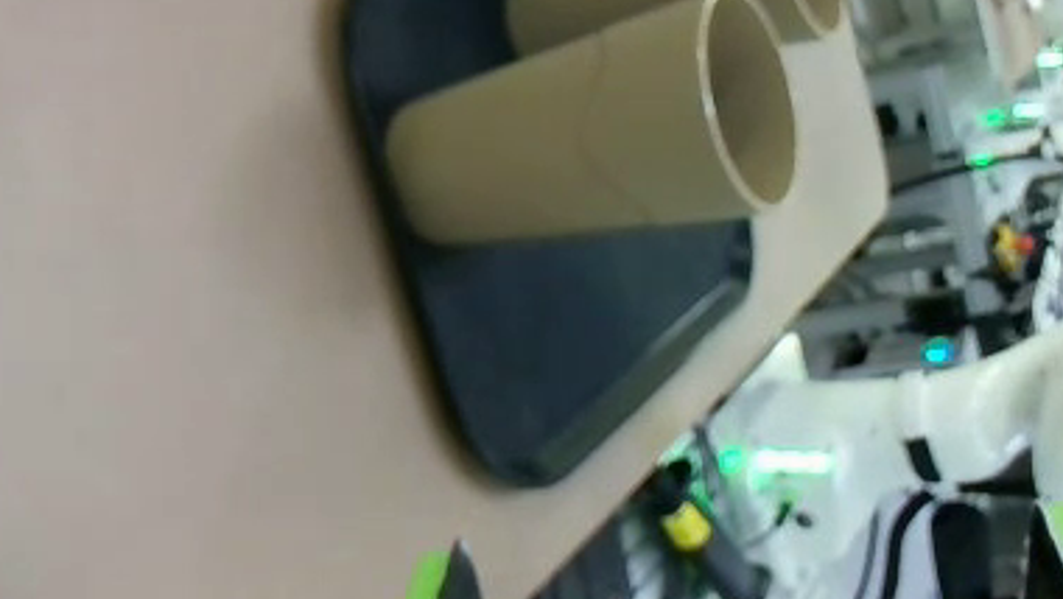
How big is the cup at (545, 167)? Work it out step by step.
Actual size ≈ 16.7 cm
Endpoints: (408, 216), (788, 82)
Size in the image = √((788 − 408)² + (216 − 82)²) = 403 px
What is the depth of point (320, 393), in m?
0.369
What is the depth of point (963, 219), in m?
2.213
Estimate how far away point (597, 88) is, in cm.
35.9
